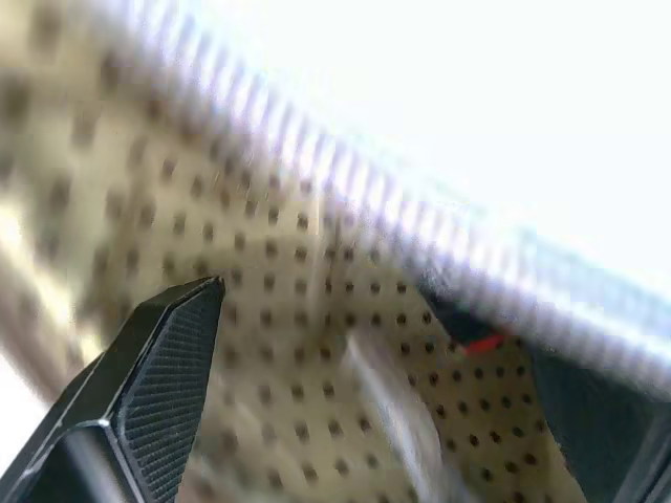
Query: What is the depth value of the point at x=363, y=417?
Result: 10.7 cm
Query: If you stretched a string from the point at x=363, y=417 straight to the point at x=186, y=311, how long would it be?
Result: 5.6 cm
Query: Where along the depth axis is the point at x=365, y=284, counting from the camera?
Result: 11.5 cm
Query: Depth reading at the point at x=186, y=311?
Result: 7.6 cm
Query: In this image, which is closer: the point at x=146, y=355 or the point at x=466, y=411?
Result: the point at x=146, y=355
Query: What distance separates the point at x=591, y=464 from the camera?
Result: 6.8 cm
